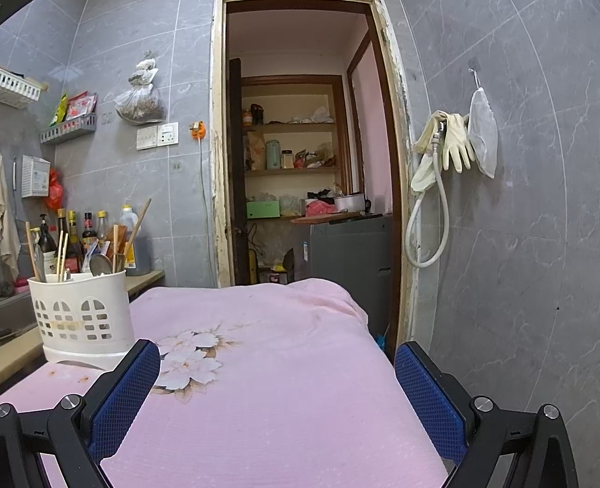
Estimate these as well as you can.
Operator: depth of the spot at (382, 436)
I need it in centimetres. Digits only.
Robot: 19.5
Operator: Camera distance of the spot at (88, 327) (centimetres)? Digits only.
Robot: 28.1
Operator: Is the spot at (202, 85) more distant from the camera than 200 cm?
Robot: no
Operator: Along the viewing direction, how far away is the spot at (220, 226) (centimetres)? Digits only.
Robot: 97.7
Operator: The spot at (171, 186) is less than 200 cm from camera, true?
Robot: yes
